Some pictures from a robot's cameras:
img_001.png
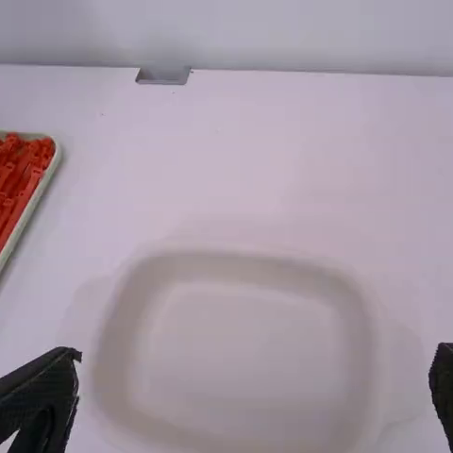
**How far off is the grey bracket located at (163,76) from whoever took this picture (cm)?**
46.1

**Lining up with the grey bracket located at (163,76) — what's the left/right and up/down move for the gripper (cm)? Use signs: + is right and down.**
[-11.6, -4.5]

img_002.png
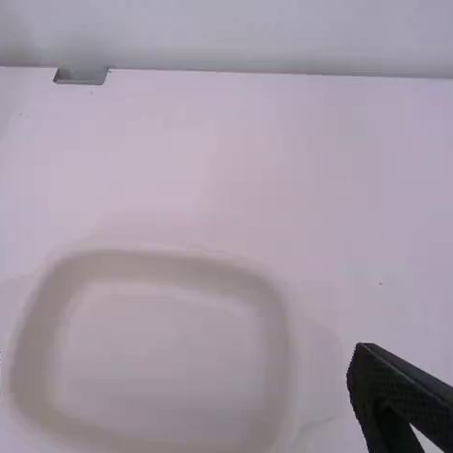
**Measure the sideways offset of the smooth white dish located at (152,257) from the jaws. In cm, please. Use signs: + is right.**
-1.7

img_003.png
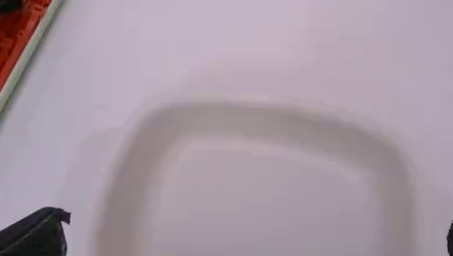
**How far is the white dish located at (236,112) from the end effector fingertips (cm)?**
18.4

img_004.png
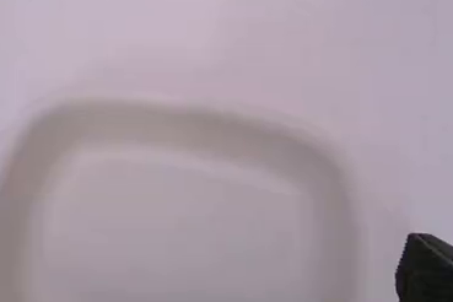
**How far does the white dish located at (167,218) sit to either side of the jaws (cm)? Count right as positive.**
-0.2

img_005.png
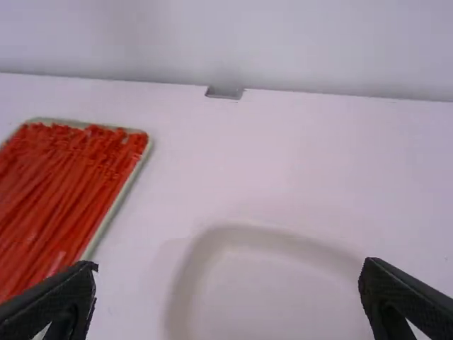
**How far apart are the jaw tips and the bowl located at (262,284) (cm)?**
20.5

